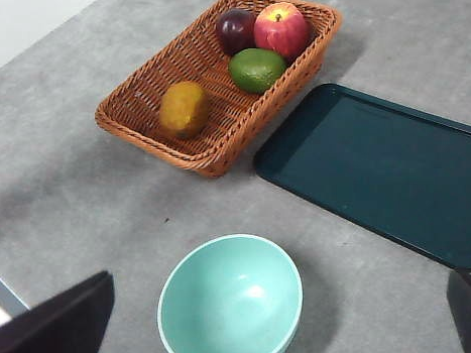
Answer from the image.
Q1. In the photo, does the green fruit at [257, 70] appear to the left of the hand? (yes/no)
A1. yes

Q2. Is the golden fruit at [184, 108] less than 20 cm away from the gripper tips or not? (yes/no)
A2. no

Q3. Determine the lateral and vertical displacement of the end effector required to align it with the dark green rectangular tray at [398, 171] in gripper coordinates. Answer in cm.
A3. right: 12.4 cm / down: 9.8 cm

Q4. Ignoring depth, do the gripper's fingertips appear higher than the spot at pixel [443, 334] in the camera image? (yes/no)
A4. yes

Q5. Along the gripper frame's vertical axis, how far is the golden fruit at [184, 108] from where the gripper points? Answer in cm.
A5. down: 4.6 cm

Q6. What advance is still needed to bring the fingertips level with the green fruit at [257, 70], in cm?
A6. around 44.6 cm

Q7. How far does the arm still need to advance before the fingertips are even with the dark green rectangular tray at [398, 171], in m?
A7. around 0.342 m

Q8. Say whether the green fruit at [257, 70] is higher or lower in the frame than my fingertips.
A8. higher

